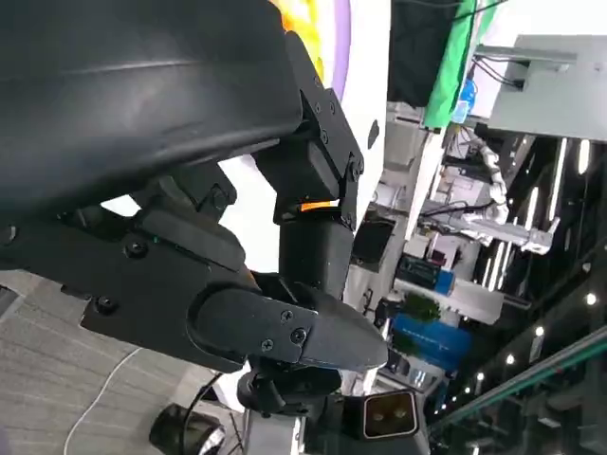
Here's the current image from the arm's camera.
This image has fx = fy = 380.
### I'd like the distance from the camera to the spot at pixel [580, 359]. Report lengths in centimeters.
317.2 centimeters

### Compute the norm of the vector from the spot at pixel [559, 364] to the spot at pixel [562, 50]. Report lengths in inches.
118.5 inches

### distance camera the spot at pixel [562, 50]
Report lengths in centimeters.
139.9 centimeters

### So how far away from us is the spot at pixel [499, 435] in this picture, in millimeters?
4157 millimeters

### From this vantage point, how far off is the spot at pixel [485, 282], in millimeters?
4750 millimeters

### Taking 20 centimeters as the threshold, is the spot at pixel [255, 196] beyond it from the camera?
yes

